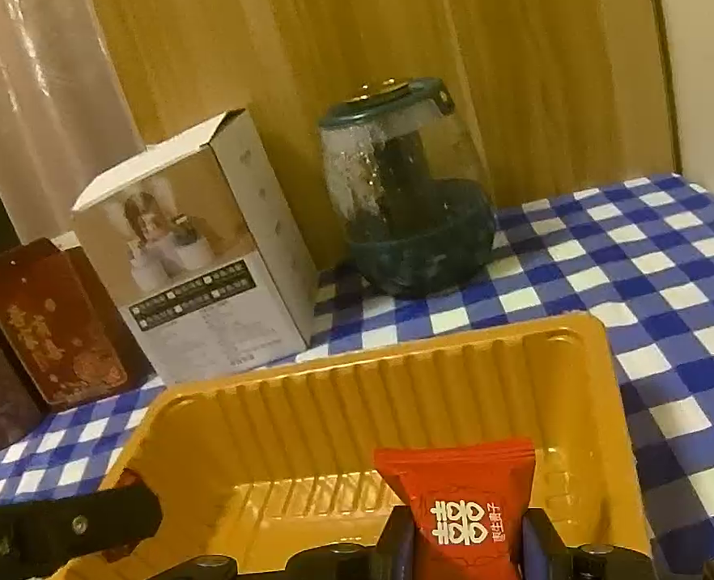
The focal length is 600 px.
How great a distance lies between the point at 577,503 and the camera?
0.255 metres

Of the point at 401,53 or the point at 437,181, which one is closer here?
the point at 437,181

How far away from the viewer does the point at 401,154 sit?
0.435m

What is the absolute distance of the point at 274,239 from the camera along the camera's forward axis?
1.617 ft

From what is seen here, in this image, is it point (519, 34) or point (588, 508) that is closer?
point (588, 508)

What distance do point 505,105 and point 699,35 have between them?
0.194 meters

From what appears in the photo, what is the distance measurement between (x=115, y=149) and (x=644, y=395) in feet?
4.624

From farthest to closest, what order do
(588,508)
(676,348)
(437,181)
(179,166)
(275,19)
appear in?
(275,19) > (437,181) > (179,166) > (676,348) > (588,508)

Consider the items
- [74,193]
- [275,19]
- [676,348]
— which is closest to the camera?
[676,348]

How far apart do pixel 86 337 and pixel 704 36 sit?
60.7 cm

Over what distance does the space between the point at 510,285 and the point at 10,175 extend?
56.84 inches

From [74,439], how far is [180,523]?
23.0cm

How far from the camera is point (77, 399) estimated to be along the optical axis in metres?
0.542

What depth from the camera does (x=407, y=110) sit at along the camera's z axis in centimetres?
42.6

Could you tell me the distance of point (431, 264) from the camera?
18.43 inches

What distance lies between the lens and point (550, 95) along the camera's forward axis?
536mm

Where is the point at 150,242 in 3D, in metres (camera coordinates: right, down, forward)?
(-0.157, -0.039, 0.441)

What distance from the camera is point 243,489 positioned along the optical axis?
0.361 meters

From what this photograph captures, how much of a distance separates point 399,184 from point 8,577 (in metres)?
0.376

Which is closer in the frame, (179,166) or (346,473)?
(346,473)

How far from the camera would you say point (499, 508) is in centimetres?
12.3

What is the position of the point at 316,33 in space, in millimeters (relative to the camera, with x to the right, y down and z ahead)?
(-43, -230, 510)

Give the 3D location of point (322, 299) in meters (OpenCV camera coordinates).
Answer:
(-0.031, 0.008, 0.549)
